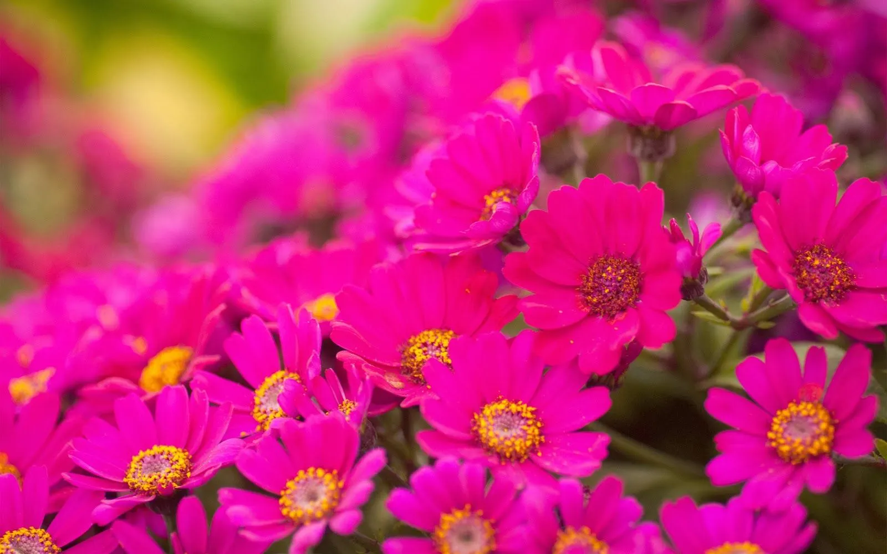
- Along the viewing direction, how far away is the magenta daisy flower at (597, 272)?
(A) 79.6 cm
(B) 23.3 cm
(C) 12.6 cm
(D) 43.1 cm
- (B)
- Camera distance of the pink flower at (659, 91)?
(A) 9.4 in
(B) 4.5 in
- (A)
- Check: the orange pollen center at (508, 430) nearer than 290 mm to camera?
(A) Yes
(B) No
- (A)
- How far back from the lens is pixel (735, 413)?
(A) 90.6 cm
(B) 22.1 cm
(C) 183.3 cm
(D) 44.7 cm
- (B)
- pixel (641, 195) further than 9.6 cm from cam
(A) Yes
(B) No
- (A)
